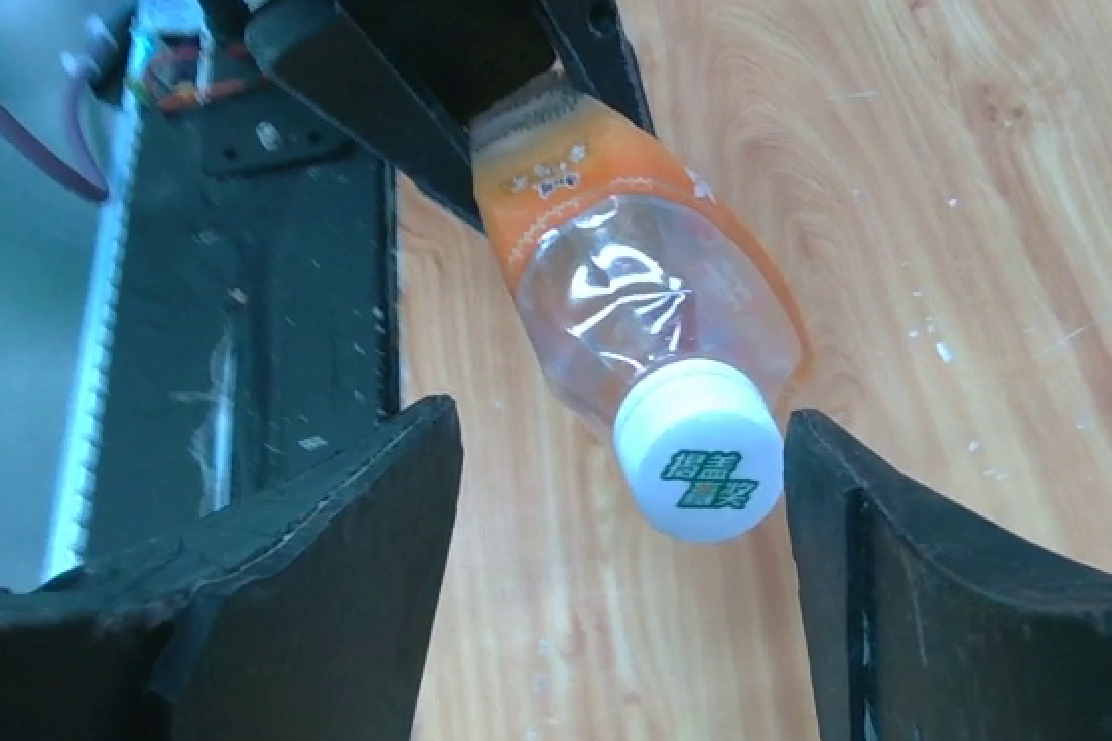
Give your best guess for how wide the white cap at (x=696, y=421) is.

29 mm

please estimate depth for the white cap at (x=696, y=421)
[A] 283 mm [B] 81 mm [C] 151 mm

C

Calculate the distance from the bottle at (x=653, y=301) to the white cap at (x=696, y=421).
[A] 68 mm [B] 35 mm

B

